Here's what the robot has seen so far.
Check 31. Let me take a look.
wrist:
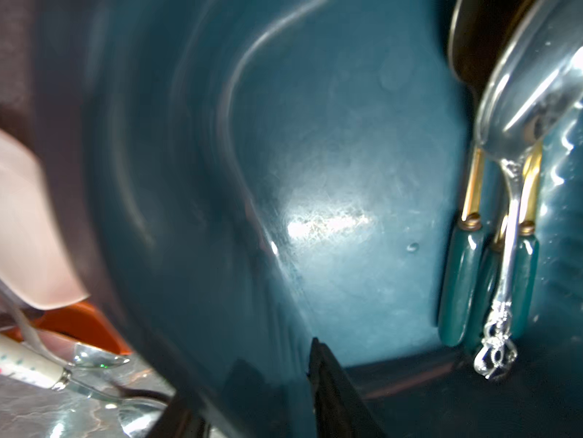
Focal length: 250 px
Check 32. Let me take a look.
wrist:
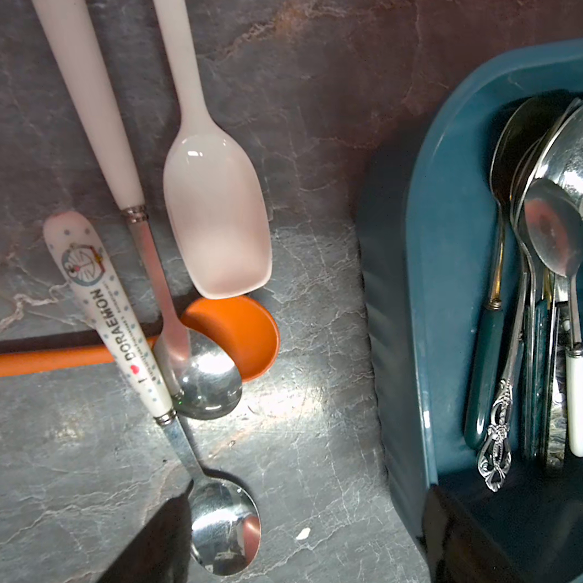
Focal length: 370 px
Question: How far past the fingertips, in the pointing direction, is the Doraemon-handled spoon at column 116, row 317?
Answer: around 5.6 cm

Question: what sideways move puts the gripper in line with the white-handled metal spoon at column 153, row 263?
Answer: left: 6.2 cm

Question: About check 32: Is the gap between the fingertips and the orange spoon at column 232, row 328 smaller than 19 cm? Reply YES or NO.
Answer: YES

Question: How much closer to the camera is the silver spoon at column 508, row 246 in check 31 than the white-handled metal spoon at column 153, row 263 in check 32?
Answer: 3.6 cm

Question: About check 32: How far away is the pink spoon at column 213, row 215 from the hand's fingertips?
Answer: around 10.5 cm

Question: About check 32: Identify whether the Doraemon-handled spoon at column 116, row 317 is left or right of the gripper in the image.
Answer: left

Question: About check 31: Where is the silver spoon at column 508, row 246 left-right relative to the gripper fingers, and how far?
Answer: right: 10.9 cm

